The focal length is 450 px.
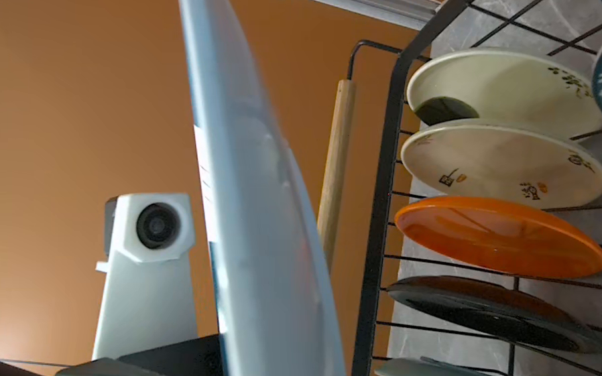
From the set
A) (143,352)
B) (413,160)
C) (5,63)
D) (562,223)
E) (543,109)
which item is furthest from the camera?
(5,63)

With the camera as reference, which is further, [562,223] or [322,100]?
[322,100]

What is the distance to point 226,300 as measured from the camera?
0.241 ft

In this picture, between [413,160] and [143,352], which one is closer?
[143,352]

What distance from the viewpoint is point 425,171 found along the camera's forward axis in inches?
15.50

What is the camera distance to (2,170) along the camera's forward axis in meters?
0.687

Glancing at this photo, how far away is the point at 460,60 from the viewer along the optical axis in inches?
12.40

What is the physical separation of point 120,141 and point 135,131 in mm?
26

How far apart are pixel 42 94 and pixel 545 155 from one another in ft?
2.235

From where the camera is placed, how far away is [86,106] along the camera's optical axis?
0.703 metres

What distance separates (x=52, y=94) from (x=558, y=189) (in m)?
0.682

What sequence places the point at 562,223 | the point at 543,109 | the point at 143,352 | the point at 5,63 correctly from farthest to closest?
the point at 5,63 → the point at 543,109 → the point at 562,223 → the point at 143,352

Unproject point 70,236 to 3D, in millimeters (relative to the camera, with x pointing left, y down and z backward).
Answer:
(333, 63, -703)

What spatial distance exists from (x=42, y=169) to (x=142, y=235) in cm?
55.5

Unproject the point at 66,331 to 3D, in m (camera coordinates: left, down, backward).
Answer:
(0.335, 0.190, -0.703)

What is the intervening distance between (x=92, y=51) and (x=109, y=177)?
180 mm

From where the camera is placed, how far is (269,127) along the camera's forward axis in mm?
88

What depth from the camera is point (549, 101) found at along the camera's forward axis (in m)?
0.325

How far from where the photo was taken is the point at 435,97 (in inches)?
14.27

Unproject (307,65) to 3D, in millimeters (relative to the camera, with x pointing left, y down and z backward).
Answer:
(-13, -198, -757)

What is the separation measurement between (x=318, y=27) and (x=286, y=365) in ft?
2.447

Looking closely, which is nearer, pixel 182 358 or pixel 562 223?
pixel 182 358

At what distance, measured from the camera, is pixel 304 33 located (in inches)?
29.79
